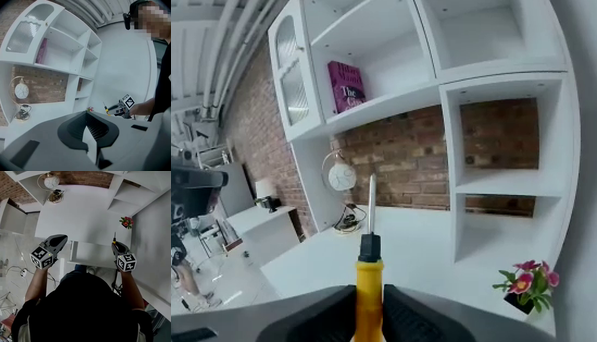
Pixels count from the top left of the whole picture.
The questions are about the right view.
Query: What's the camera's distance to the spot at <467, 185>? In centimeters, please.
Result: 40.1 cm.
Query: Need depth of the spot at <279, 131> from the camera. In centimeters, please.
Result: 140.3 cm.
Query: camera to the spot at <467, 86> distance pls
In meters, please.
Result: 0.346 m.
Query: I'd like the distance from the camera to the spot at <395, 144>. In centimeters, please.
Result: 83.4 cm.
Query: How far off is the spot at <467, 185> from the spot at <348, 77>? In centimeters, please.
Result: 63.8 cm.
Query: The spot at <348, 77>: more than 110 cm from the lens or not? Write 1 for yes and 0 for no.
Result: 0
